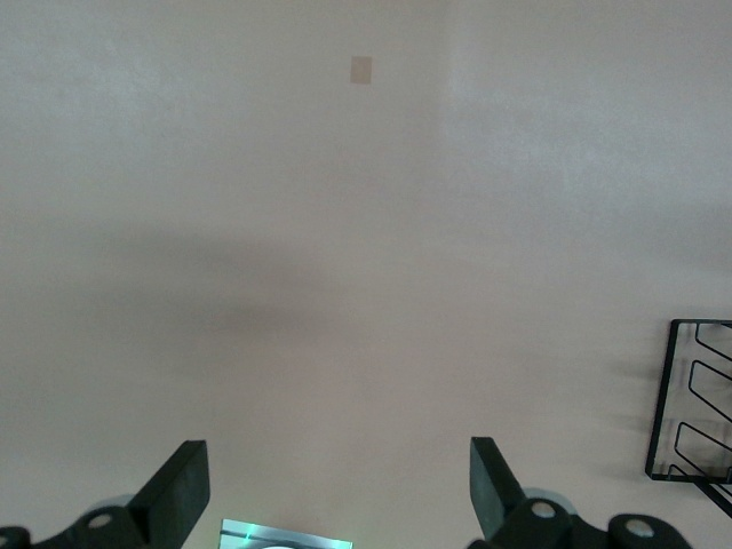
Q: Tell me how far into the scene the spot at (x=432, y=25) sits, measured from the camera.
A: Close to 498 mm.
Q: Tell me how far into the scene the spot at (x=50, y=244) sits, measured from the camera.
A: Close to 569 mm.
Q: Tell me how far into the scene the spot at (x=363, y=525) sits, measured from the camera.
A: Close to 636 mm.
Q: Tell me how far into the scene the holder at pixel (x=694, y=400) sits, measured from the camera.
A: Close to 578 mm.
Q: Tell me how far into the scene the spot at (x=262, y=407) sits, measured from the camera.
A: Close to 605 mm.
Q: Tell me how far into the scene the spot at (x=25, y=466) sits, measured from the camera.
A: Close to 638 mm.
